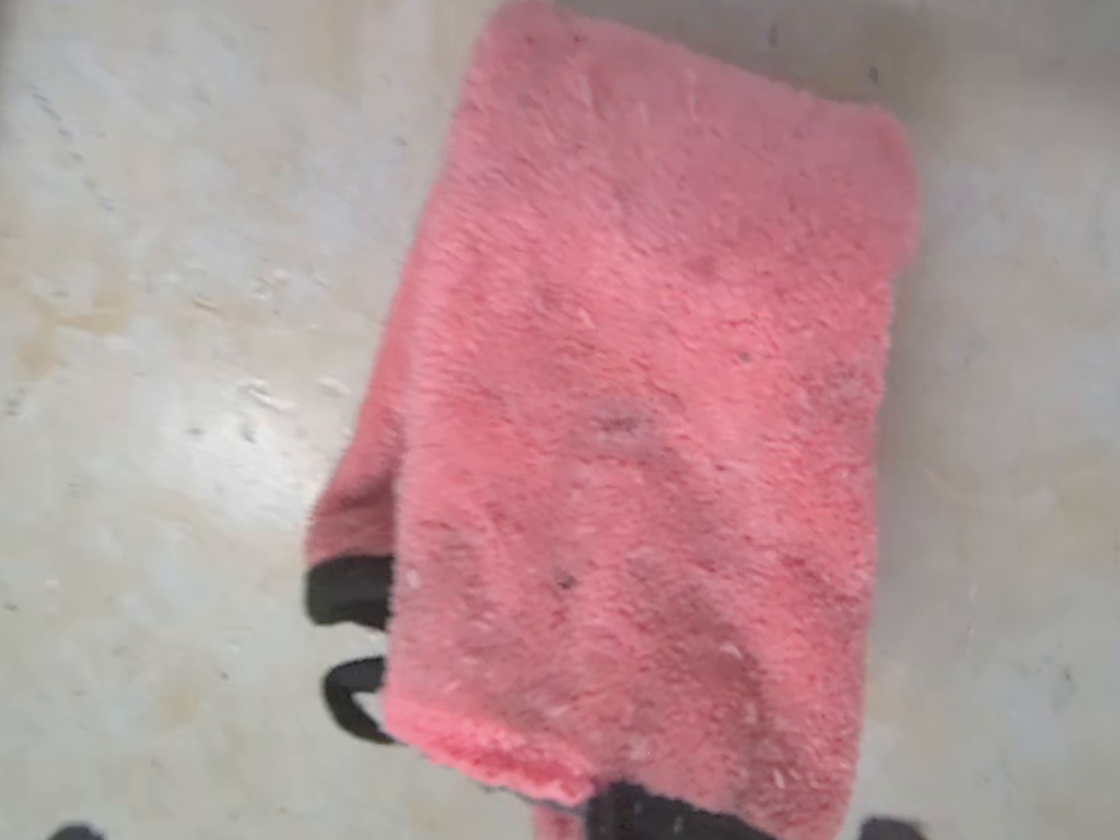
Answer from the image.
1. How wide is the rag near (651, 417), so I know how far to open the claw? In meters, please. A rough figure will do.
0.11 meters
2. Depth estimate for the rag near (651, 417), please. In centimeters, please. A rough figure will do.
16 centimeters
